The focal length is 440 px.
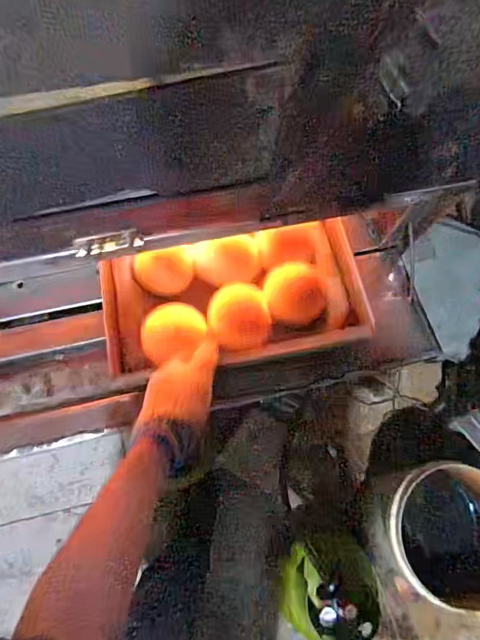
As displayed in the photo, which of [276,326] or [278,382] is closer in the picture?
[276,326]

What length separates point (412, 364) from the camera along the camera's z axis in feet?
4.845

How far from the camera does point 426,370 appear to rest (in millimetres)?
1467

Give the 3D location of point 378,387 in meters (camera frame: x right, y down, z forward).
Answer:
(0.457, 0.221, 1.475)

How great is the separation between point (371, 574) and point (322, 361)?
62.5 cm

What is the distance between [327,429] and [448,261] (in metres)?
0.663

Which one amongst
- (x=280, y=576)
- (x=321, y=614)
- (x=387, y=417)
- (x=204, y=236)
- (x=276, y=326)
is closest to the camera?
(x=204, y=236)

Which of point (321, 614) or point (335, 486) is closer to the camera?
point (321, 614)

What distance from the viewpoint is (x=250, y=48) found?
544 mm

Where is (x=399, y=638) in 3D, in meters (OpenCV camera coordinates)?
(0.447, 0.894, 1.287)

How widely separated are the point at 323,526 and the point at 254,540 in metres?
0.211

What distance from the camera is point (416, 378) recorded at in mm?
1469

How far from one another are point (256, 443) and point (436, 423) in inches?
22.93

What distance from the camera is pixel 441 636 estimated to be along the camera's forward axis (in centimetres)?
130.0

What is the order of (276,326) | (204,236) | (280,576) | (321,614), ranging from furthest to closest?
1. (280,576)
2. (321,614)
3. (276,326)
4. (204,236)

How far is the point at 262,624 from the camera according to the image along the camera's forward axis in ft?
4.118

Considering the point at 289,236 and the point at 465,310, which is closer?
the point at 289,236

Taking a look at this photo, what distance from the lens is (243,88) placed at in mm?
578

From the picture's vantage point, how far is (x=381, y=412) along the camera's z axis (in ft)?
4.800

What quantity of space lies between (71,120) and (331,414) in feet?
3.877

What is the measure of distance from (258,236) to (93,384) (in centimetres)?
41.0

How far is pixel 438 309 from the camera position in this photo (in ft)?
4.767

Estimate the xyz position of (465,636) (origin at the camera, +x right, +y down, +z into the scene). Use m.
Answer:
(0.640, 0.897, 1.304)
